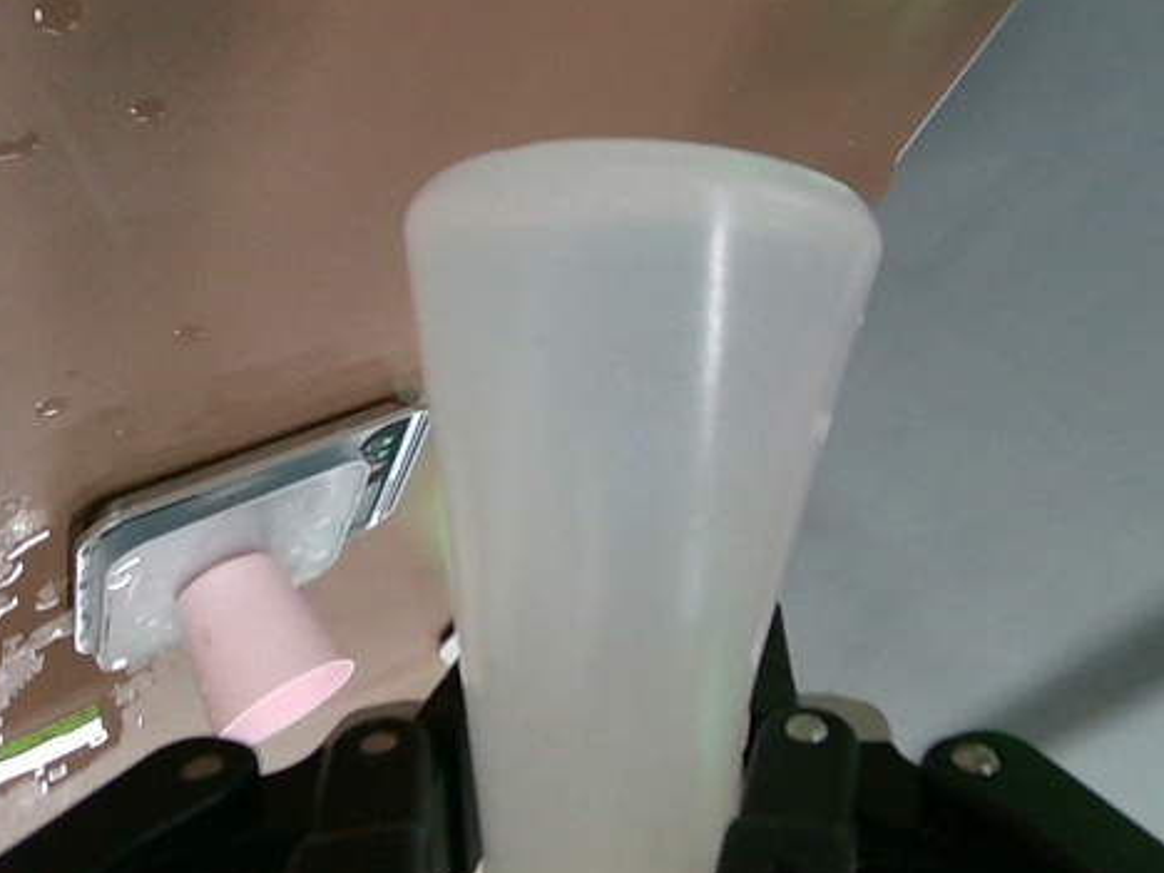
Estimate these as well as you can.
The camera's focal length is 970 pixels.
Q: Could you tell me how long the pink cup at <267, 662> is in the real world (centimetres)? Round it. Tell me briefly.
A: Roughly 9 centimetres.
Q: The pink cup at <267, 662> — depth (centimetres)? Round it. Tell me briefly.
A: About 50 centimetres.
